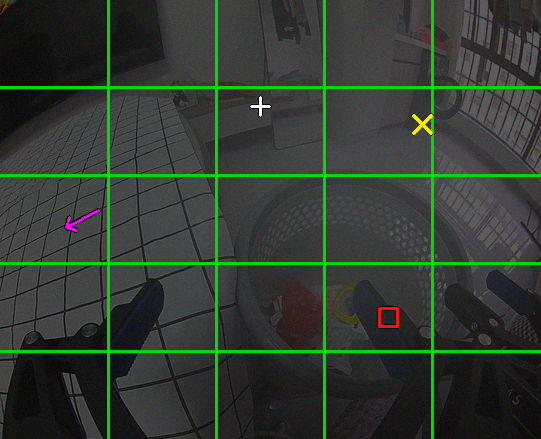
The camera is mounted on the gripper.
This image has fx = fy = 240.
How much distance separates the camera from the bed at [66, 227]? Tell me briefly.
Somewhere near 7.8 inches.
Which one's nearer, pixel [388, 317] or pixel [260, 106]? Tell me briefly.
pixel [388, 317]
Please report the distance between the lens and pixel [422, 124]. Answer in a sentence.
That's 73.4 inches.
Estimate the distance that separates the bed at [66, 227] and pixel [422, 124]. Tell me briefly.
102.5 inches
